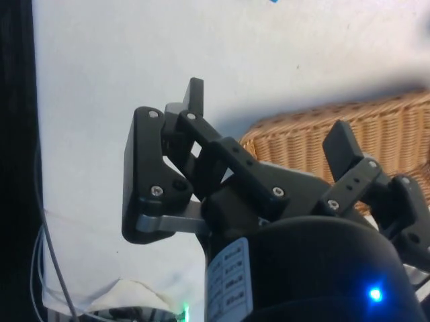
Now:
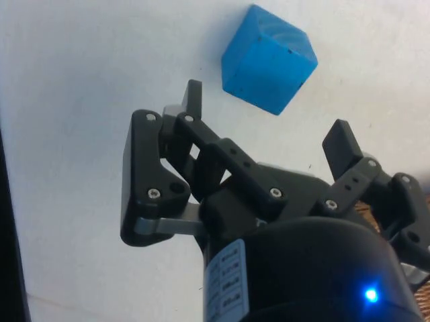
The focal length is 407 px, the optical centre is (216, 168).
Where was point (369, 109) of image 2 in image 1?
[348, 10]
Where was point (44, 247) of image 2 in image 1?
[63, 147]
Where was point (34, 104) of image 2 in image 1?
[66, 0]
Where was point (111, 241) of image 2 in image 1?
[123, 142]
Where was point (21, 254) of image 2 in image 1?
[42, 154]
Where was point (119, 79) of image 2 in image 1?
out of view
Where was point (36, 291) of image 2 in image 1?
[52, 194]
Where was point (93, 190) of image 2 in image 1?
[111, 89]
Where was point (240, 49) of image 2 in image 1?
out of view
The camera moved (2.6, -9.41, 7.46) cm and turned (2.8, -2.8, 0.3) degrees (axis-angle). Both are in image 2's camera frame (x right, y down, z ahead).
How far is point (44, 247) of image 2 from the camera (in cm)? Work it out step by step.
Same point in image 1: (63, 147)
Lens distortion: small
Without the rotation = (63, 147) rotated by (-2.8, 2.8, -0.3) degrees = (85, 168)
Disparity in y = 168 - 247 = -79 px
Pixels from centre = 168 - 168 = 0 px
Depth = (focal length · move down - pixels from centre · move ahead) / disparity = (407 · (-9.41) - 0 · 7.46) / (-79) = (-3829.87 - 0) / (-79) = -3829.87 / (-79) = 48.5 cm
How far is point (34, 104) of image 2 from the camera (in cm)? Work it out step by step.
Same point in image 1: (66, 0)
Lens distortion: small
Without the rotation = (66, 0) rotated by (-2.8, 2.8, -0.3) degrees = (90, 26)
Disparity in y = 26 - 104 = -78 px
Pixels from centre = 26 - 168 = -142 px
Depth = (focal length · move down - pixels from centre · move ahead) / disparity = (407 · (-9.41) - (-142) · 7.46) / (-78) = (-3829.87 - (-1059.32)) / (-78) = -2770.55 / (-78) = 35.5 cm
